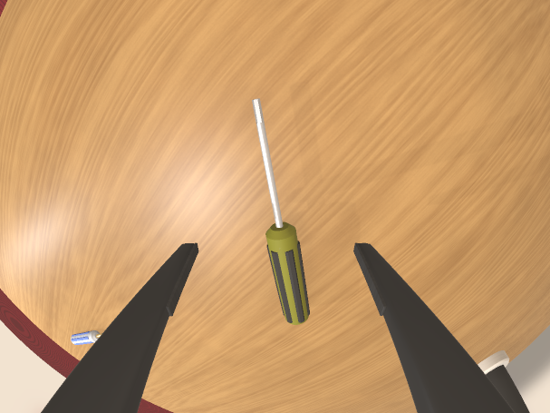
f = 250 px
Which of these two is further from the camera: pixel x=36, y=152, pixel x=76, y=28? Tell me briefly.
Pixel x=36, y=152, I'd say.
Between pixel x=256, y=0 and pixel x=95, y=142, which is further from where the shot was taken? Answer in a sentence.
I'd go with pixel x=95, y=142.
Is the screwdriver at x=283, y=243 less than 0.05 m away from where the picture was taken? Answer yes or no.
no
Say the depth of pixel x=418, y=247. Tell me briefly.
0.132 m, roughly.
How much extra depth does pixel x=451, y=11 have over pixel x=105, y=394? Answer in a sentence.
It's 0.037 m deeper.
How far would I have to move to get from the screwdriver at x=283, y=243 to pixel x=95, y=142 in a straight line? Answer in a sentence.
It's about 0.115 m.
